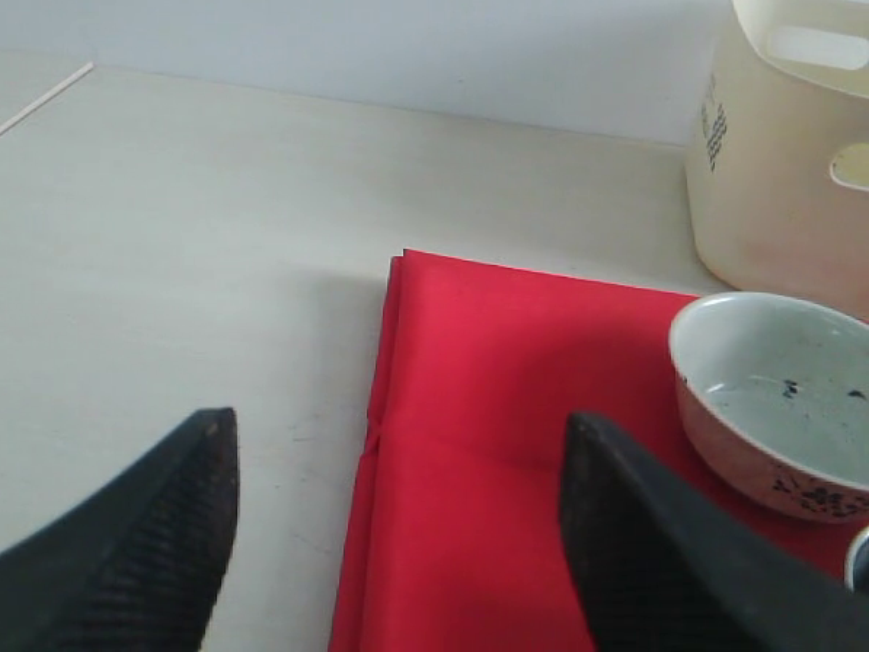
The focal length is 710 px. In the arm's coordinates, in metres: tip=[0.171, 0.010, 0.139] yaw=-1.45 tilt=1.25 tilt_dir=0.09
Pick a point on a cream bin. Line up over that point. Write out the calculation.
Cream bin: pixel (782, 141)
Going straight down, the gripper lands: below the image
Offset right in the image ≈ 0.219 m
Offset up in the image ≈ 0.287 m
Image right, in the arm's axes = (cos(yaw), sin(yaw)) = (cos(-1.45), sin(-1.45)) = (0.121, -0.993)
Image up, in the arm's axes = (-sin(yaw), cos(yaw)) = (0.993, 0.121)
Move = offset right × image right + offset up × image up = 0.219 × (0.121, -0.993) + 0.287 × (0.993, 0.121) = (0.311, -0.183) m
Goal = tip + move = (0.171, 0.010) + (0.311, -0.183) = (0.482, -0.173) m
Length of the move = √(0.311² + (-0.183)²) = 0.361 m
Lined up before moving (within 0.02 m)? 0.361 ≥ 0.02, so no
